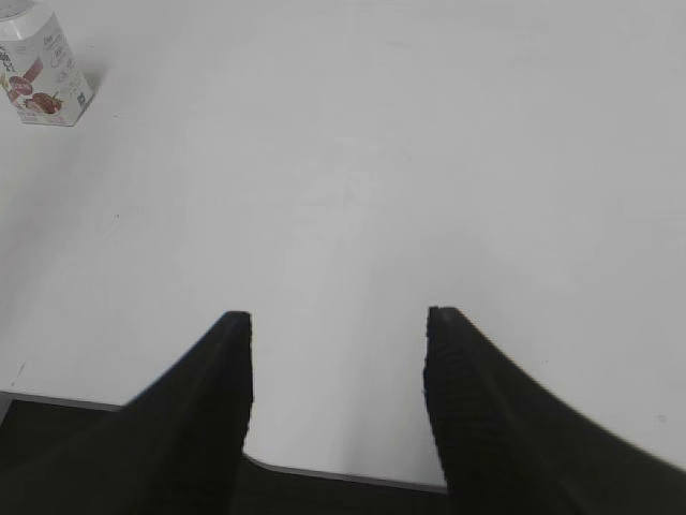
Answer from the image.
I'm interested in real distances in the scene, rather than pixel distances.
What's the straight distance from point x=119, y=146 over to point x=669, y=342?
around 47.8 centimetres

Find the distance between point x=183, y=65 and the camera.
around 55.8 centimetres

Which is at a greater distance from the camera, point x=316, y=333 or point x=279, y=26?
point x=279, y=26

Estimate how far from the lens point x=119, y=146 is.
around 48.9 centimetres

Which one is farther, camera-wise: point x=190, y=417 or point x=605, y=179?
point x=605, y=179

